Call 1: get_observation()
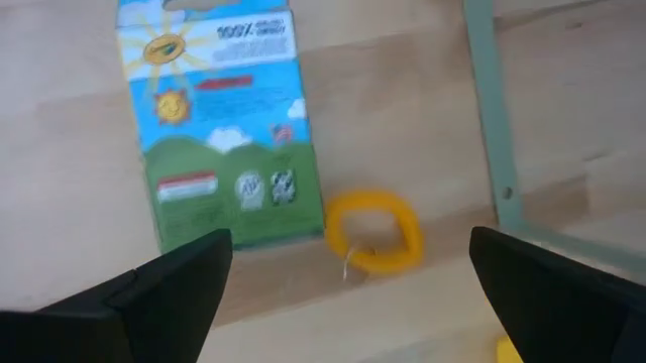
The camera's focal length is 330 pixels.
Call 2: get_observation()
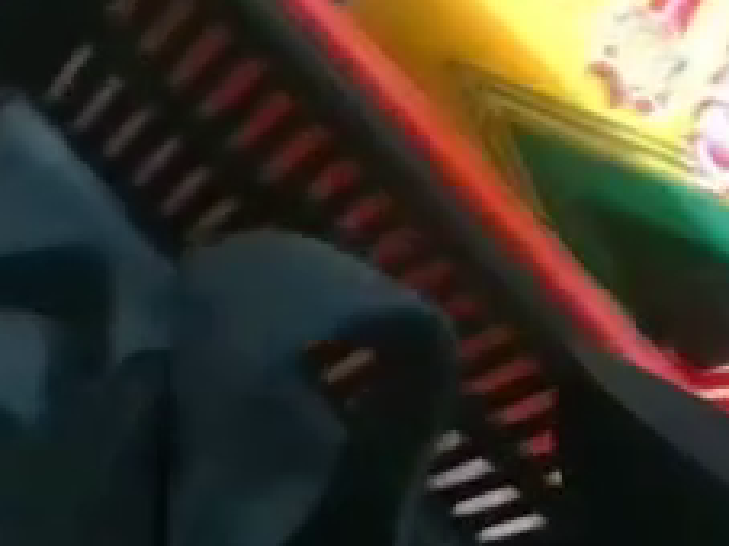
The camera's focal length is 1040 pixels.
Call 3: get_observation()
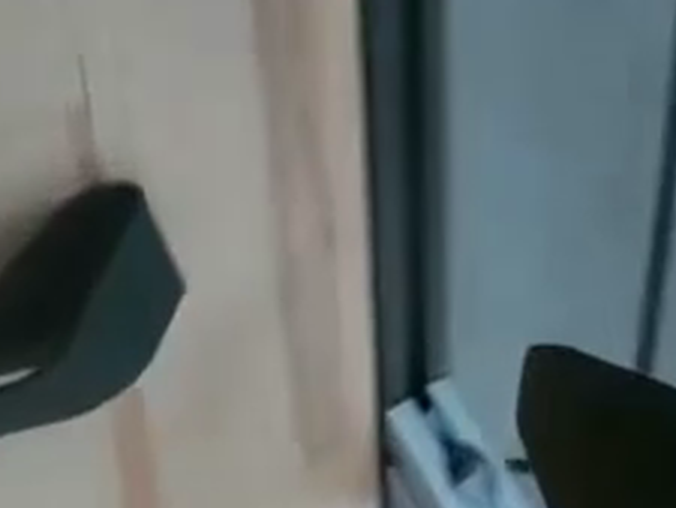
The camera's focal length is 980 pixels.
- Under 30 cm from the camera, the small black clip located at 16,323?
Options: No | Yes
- Yes
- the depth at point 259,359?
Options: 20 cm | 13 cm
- 20 cm
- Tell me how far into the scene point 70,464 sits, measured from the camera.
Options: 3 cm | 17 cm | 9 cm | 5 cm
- 17 cm
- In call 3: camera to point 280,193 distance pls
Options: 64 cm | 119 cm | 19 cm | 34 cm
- 19 cm
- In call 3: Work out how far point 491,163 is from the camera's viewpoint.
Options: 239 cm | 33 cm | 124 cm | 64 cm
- 64 cm
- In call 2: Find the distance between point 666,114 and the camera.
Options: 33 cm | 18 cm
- 18 cm
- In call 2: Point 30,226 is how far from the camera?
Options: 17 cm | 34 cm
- 17 cm
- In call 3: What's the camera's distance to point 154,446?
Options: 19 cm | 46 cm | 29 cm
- 19 cm
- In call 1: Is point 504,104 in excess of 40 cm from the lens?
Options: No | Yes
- No
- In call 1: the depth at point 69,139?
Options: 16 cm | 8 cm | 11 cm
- 16 cm
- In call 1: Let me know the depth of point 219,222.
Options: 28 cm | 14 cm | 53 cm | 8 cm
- 14 cm
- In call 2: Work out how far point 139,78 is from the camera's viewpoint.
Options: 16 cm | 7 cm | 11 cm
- 16 cm
